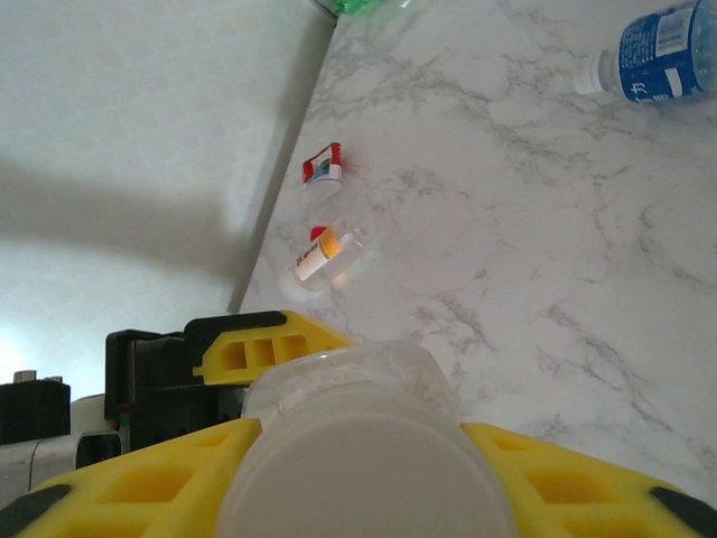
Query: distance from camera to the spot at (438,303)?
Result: 48.1 cm
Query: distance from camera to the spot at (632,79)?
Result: 33.3 cm
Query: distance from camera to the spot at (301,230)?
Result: 71.7 cm
